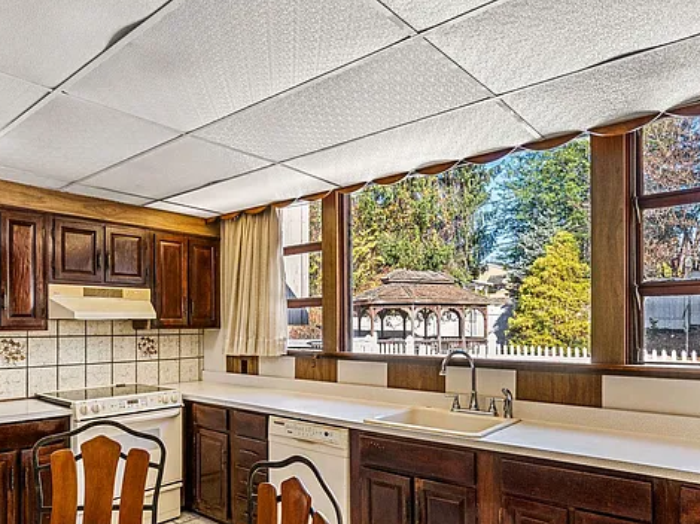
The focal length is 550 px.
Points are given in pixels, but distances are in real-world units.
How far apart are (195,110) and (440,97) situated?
3.37 feet

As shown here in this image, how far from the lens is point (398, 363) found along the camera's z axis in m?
3.59

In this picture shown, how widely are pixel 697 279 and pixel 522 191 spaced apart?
97 cm

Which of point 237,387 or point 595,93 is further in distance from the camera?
point 237,387

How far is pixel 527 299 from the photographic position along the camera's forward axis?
3.24m

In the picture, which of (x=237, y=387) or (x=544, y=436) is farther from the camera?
(x=237, y=387)

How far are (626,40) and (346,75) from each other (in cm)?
93

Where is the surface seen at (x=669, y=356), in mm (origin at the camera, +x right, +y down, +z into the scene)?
(1510, 470, 2807)

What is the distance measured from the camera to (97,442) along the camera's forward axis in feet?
7.48

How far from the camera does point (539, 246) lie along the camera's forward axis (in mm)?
3242

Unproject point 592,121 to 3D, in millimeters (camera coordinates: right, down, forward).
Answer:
(1095, -627, 2802)

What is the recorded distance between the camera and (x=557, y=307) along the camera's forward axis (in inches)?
123

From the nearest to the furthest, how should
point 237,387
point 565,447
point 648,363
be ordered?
point 565,447, point 648,363, point 237,387

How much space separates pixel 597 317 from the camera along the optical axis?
9.66 feet

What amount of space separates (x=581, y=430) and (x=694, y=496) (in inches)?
27.8

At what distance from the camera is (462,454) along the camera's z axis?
257 cm

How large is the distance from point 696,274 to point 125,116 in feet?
8.90

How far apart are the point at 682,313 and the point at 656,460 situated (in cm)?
88

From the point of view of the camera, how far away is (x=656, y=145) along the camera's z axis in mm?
2941

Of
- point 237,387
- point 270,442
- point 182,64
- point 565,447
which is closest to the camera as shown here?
point 182,64

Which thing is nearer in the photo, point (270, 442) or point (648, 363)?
point (648, 363)

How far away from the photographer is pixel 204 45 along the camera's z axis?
1900 mm

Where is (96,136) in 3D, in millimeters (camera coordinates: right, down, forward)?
(-1240, -605, 2661)
